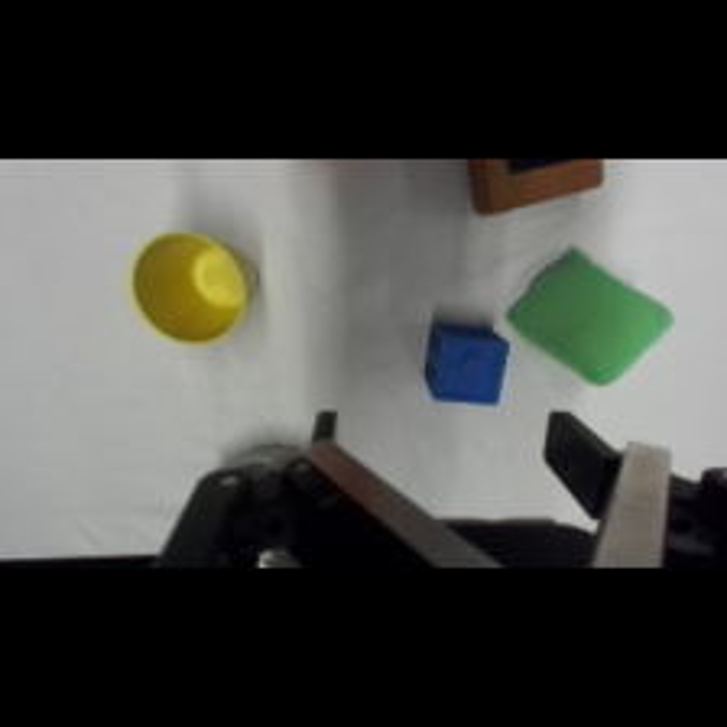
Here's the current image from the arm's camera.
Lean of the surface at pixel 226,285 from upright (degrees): 88 deg
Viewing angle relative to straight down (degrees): 17 deg
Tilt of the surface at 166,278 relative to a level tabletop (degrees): 83 deg
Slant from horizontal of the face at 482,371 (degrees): 1 deg
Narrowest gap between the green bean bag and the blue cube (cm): 2.0cm
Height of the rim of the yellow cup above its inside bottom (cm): 7.4cm
